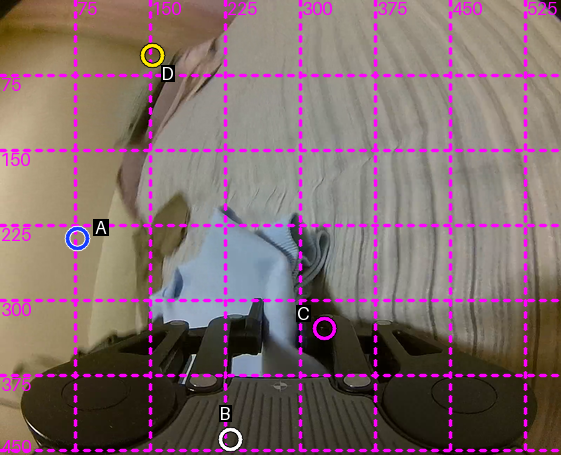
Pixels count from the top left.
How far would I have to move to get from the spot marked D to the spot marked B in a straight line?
Around 1710 mm.
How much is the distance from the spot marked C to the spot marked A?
Around 1338 mm.
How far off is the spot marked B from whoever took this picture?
Around 40 mm.
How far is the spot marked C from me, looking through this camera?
Around 95 mm.
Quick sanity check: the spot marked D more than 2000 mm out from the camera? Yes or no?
No.
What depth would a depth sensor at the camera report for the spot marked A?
Around 973 mm.
